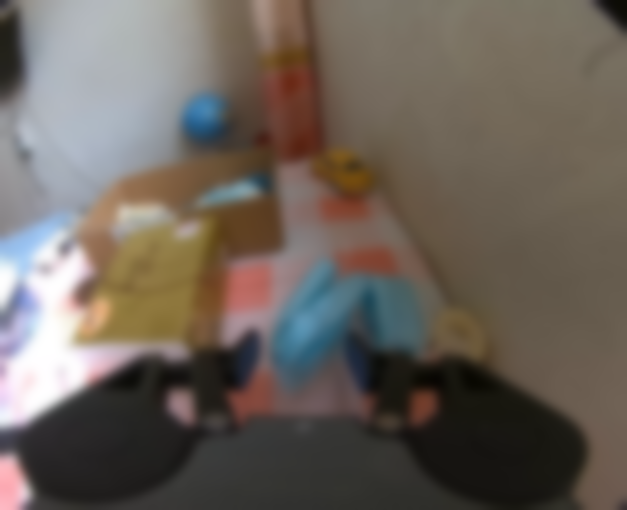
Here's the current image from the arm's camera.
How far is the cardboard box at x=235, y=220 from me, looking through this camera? approximately 0.249m
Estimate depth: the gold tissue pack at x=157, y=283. approximately 0.175m
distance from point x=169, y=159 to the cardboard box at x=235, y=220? approximately 1.159m
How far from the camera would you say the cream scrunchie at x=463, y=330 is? approximately 0.174m
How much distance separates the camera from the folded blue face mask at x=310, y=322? approximately 0.150m
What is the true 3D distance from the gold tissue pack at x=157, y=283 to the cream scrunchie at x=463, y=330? approximately 0.206m
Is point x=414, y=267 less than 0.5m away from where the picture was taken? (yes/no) yes
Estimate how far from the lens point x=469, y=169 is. approximately 0.165m
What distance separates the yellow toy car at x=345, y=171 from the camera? approximately 0.344m
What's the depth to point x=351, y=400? approximately 0.164m
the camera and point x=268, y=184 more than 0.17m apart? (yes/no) yes
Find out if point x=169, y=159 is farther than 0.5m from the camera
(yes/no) yes
